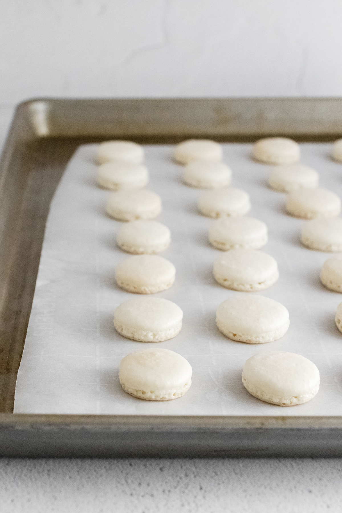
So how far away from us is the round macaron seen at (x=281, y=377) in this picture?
490 mm
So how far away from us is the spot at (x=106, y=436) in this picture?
436 mm
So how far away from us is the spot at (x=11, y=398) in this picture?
499 mm
